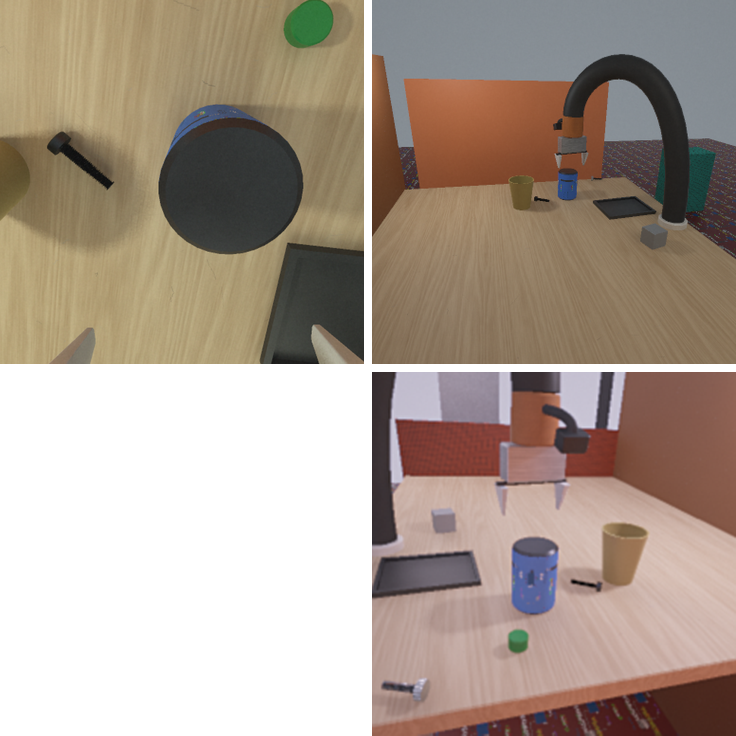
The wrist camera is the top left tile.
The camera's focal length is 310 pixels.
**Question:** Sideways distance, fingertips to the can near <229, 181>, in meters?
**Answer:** right: 0.013 m

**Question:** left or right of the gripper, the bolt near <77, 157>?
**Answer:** left

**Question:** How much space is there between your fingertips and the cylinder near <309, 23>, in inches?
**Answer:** about 8.1 in

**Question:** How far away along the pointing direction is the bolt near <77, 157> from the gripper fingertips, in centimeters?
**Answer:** about 13.0 cm

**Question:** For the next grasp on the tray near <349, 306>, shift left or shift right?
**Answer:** right

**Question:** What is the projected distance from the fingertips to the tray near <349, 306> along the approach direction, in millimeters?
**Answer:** about 143 mm

